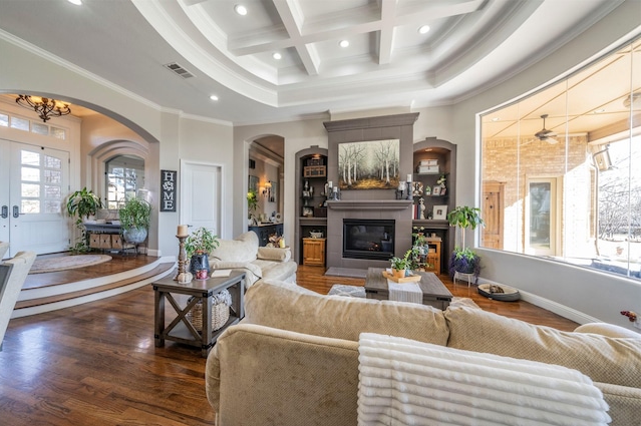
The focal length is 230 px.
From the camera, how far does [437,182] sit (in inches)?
189

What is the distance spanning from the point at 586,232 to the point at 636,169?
104 centimetres

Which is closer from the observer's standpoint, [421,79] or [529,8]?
[529,8]

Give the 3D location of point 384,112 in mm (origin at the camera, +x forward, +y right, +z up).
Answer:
(4663, 1283, 2005)

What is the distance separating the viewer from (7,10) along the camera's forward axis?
8.07 feet

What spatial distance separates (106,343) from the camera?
209cm

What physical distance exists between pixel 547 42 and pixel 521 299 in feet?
11.0

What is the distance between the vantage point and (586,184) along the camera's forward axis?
315cm

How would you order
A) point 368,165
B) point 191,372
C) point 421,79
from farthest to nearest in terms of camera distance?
point 368,165
point 421,79
point 191,372

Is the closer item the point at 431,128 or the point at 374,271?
the point at 374,271

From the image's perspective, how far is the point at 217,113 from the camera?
5164 mm

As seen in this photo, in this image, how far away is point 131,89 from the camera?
4122mm

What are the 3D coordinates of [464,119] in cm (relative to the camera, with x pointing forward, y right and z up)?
(431, 267, 172)

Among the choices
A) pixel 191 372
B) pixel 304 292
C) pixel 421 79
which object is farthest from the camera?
pixel 421 79

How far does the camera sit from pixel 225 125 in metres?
5.62

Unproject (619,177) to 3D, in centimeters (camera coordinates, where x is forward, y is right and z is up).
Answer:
(270, 345, 41)

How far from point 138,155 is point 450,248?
7.50m

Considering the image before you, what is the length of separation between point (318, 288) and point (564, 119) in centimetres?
474

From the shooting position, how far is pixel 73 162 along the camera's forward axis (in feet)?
18.7

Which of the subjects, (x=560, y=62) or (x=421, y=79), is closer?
(x=560, y=62)

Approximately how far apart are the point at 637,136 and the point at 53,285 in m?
6.81

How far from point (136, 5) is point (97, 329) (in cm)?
330

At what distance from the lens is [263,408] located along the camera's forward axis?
0.87m
